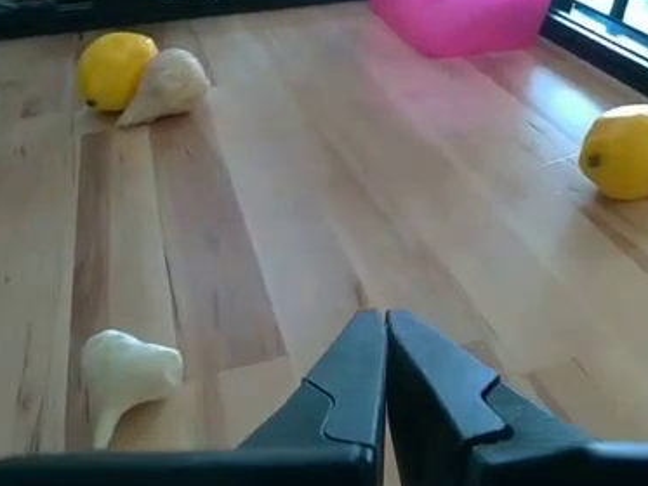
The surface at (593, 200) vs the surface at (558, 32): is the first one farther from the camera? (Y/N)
N.
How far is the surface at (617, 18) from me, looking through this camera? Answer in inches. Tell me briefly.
About 123.4 inches from the camera.
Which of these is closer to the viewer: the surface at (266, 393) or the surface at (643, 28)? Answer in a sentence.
The surface at (266, 393) is closest.
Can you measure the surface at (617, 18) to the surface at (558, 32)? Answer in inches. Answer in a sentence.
They're about 126.3 inches apart.
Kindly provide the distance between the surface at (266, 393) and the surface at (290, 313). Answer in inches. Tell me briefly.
About 1.7 inches.
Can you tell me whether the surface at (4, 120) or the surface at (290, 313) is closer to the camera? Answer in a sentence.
The surface at (290, 313) is in front.
